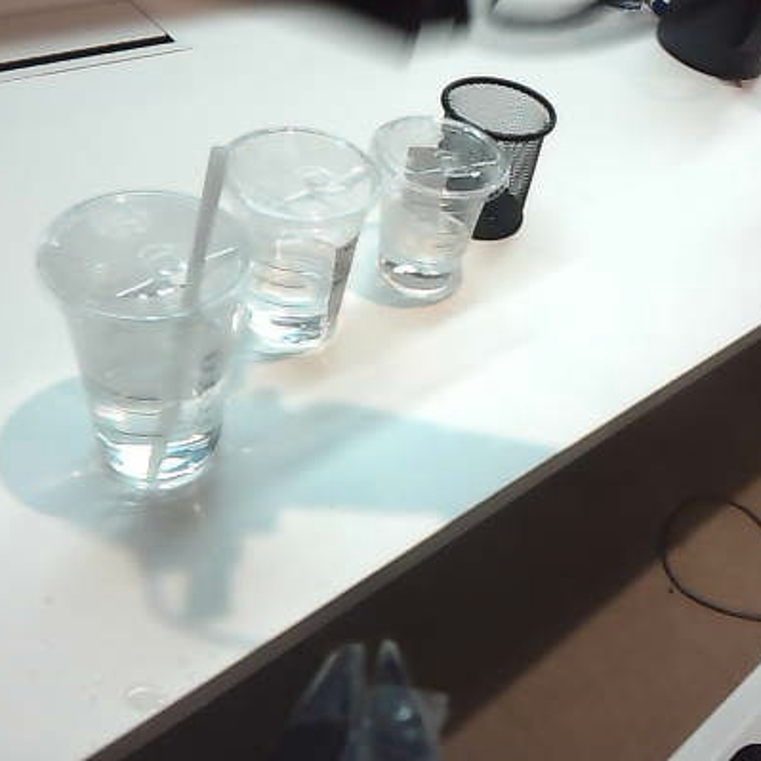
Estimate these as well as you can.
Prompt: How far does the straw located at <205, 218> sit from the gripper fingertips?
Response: Around 372 mm to the straw located at <205, 218>.

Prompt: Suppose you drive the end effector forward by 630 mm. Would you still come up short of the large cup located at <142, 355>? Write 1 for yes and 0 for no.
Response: 0

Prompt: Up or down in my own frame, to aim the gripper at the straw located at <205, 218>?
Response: For pointing at the straw located at <205, 218>, the required vertical shift in the gripper's frame is down.

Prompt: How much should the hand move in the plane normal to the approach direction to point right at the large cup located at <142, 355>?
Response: It's 144 mm left and 132 mm down in the gripper's frame.

